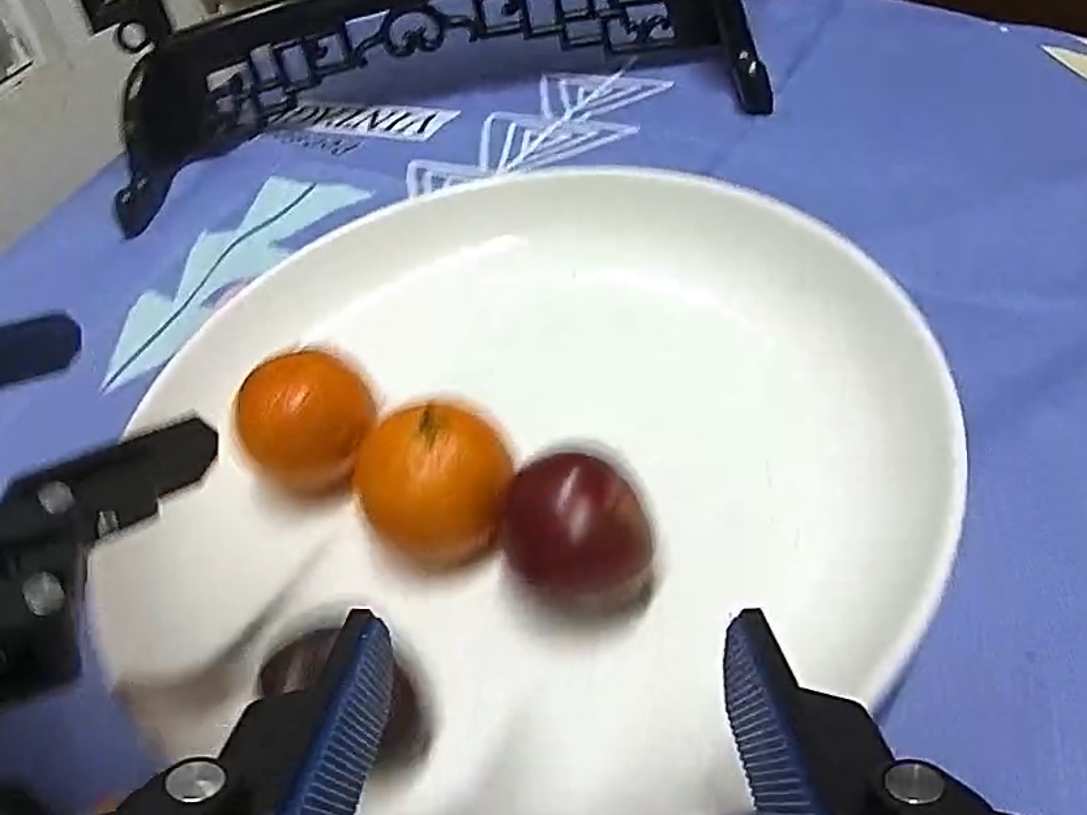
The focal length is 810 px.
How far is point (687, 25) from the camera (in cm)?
43.3
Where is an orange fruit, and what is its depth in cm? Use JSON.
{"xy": [435, 463], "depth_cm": 20.3}
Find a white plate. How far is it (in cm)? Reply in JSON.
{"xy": [696, 329], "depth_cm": 26.9}
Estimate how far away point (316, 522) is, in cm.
24.1
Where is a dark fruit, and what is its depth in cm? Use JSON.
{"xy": [580, 540], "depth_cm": 17.9}
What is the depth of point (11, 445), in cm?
31.3
